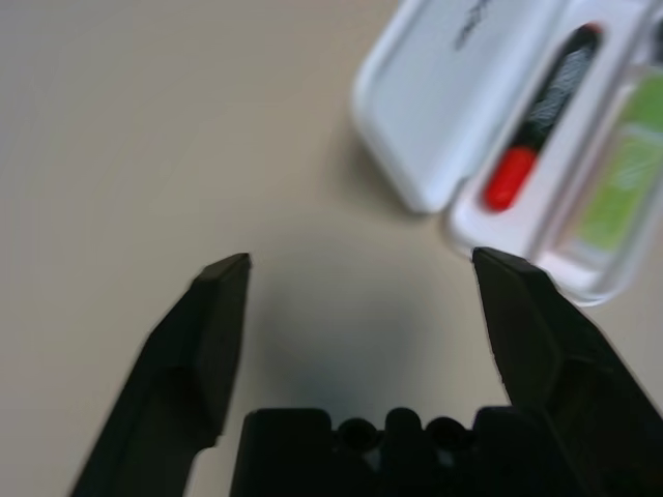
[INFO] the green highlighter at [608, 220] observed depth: 20 cm
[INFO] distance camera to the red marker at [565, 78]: 22 cm
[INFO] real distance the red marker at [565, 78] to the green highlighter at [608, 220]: 8 cm
